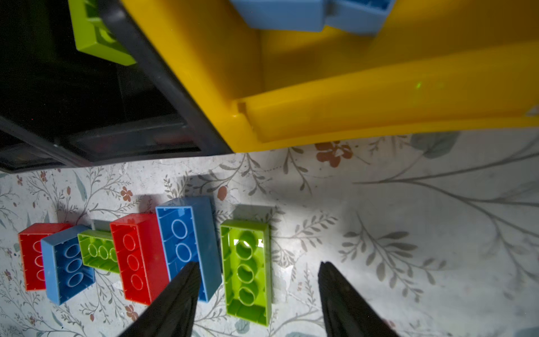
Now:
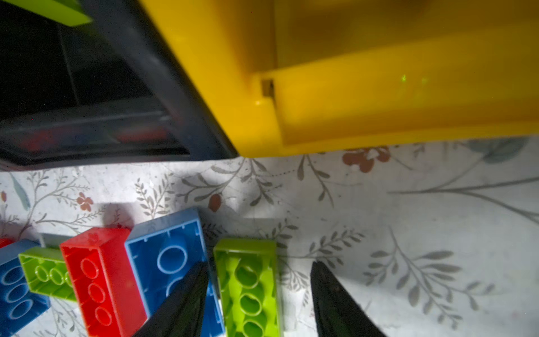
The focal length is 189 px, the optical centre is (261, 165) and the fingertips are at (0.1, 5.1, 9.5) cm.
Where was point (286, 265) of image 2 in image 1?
[277, 244]
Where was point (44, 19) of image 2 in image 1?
[108, 62]
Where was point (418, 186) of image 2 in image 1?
[376, 177]
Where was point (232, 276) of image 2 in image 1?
[233, 250]
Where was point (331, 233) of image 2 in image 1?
[311, 217]
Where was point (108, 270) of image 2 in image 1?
[142, 244]
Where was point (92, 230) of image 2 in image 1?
[131, 216]
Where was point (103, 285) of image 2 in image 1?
[138, 256]
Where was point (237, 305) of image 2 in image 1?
[235, 275]
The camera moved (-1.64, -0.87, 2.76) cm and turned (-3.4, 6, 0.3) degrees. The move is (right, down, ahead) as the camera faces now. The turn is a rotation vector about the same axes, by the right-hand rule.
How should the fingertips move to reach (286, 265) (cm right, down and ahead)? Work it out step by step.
Same point in image 1: (277, 244)
Lens distortion: small
Without the rotation = (277, 244) rotated by (3.4, -6, -0.3) degrees = (257, 231)
Shift in y = 231 - 265 = -34 px
Pixels from centre = 231 - 165 = 66 px
Depth = (focal length × move down - pixels from centre × move ahead) / shift = (189 × (-0.87) - 66 × 2.76) / (-34) = (-164.43 - 182.16) / (-34) = -346.59 / (-34) = 10.2 cm
Right of the camera ≈ 1.4 cm
Down from the camera ≈ 5.0 cm
From the fingertips = (right, down, depth) - fingertips = (1.4, 5.0, 10.2) - (0.1, 5.1, 9.5) = (1.3, -0.1, 0.7) cm
Would closing now pinch that exact spot? maybe
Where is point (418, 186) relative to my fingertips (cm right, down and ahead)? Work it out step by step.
Same point in image 1: (376, 177)
Lens distortion: small
Without the rotation = (376, 177) rotated by (3.4, -6, -0.3) degrees = (350, 165)
Shift in x = 350 - 418 = -68 px
Pixels from centre = 350 - 261 = 89 px
Depth = (focal length × move right - pixels from centre × move ahead) / shift = (189 × (-1.64) - 89 × 2.76) / (-68) = (-309.96 - 245.64) / (-68) = -555.6 / (-68) = 8.2 cm
Right of the camera = (x - centre x) × depth / focal length = (418 - 261) × 8.2 / 189 = 6.8 cm
Down from the camera = (y - centre y) × depth / focal length = (186 - 165) × 8.2 / 189 = 0.9 cm
From the fingertips = (right, down, depth) - fingertips = (6.8, 0.9, 8.2) - (0.1, 5.1, 9.5) = (6.7, -4.2, -1.3) cm
Would closing now pinch that exact spot? no
